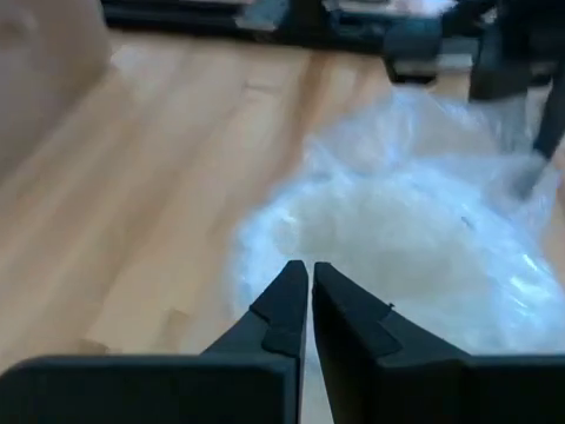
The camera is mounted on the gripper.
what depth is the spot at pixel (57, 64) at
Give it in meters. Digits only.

0.350

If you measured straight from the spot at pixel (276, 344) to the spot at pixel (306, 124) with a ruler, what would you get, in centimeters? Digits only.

31.4

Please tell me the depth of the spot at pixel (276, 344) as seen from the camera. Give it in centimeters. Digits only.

6.1

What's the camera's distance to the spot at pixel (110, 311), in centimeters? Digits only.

23.7

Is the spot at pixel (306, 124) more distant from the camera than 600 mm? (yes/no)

No.

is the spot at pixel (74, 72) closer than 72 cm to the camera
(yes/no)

Yes.

